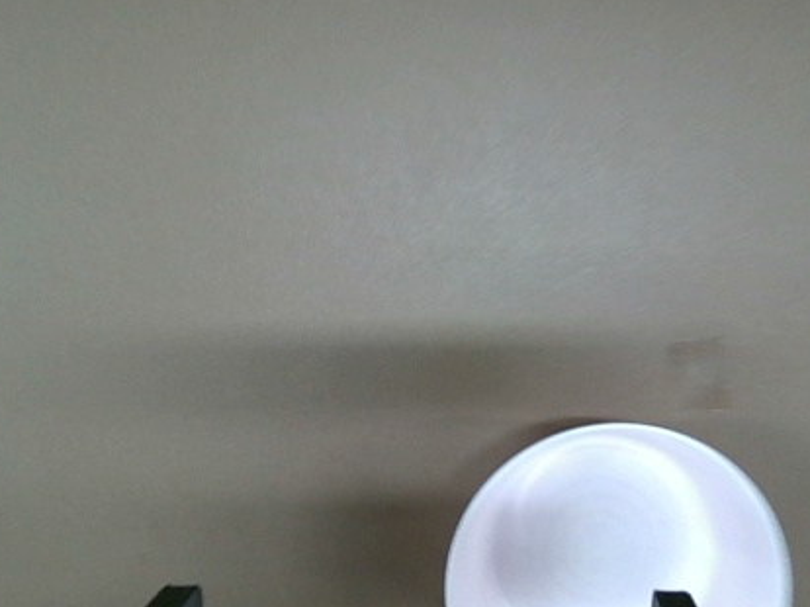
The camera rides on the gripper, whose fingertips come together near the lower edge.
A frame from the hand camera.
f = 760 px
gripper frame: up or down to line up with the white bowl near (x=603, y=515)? Down.
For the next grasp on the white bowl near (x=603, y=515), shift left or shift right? Right.
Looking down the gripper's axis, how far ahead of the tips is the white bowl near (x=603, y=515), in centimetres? 13.6 cm.
